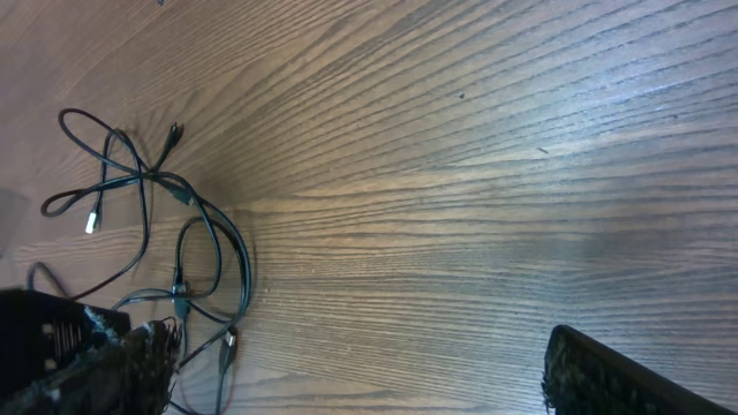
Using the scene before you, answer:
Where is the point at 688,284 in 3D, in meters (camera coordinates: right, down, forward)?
(0.163, 0.040, 0.186)

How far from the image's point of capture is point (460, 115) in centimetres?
23.7

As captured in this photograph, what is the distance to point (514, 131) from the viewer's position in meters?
0.22

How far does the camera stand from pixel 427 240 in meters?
0.26

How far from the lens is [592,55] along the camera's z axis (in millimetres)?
196

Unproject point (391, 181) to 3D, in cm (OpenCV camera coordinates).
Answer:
(1.8, -1.7, 26.8)

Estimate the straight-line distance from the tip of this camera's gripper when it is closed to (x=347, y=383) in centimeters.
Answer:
24.7

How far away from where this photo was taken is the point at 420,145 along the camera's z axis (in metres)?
0.25

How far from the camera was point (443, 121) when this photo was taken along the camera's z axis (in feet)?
0.80

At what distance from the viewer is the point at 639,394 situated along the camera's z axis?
0.06m

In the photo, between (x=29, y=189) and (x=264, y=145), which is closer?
(x=264, y=145)

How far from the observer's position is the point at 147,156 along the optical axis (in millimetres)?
434

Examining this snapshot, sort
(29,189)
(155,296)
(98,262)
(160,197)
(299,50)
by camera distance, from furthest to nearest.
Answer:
(29,189)
(98,262)
(155,296)
(160,197)
(299,50)

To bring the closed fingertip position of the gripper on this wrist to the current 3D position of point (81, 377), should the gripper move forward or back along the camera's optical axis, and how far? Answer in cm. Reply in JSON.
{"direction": "back", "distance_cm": 2.9}

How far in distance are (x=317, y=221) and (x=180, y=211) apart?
19.5 centimetres

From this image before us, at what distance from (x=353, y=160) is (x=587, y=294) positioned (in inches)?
6.89

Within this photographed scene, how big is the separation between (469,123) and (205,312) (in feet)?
1.11

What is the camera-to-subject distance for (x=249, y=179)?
0.35 meters

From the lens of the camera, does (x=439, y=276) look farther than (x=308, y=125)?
No

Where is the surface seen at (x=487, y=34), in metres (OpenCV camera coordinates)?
(0.072, -0.102, 0.222)

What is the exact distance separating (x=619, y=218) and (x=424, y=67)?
145mm

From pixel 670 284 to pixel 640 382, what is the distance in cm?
16.7

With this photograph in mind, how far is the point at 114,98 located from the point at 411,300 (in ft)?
1.44

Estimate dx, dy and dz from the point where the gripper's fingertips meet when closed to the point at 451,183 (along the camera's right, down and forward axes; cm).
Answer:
(5.6, -4.9, 15.1)

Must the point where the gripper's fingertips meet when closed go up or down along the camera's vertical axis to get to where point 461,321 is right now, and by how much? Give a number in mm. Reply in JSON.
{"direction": "down", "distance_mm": 44}

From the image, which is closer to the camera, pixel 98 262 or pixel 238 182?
pixel 238 182

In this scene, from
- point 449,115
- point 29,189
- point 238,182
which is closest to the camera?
point 449,115
